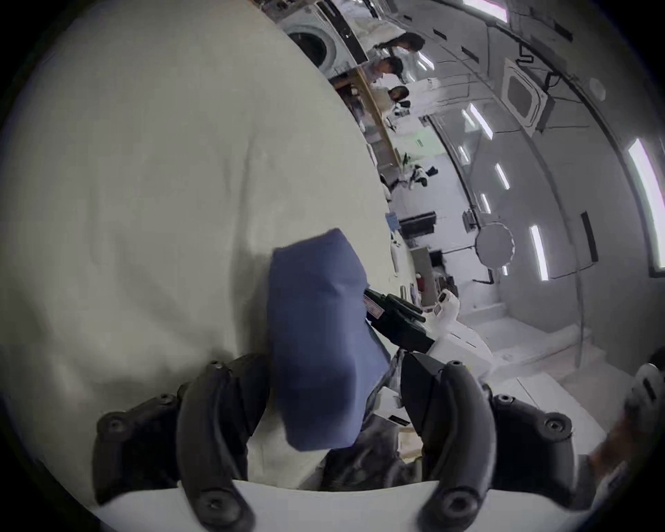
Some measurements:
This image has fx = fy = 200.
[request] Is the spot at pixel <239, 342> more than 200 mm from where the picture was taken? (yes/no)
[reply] no
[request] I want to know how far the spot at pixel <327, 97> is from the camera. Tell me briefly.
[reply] About 508 mm from the camera.
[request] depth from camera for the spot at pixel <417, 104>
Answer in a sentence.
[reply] The camera is 4626 mm from the spot at pixel <417, 104>.
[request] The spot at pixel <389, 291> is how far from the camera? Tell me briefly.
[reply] 550 mm.
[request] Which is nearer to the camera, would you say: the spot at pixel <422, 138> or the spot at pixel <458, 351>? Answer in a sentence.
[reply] The spot at pixel <458, 351> is closest.
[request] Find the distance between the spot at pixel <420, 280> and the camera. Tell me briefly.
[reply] Close to 3345 mm.
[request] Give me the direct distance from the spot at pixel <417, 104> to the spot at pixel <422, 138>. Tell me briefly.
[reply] About 1918 mm apart.
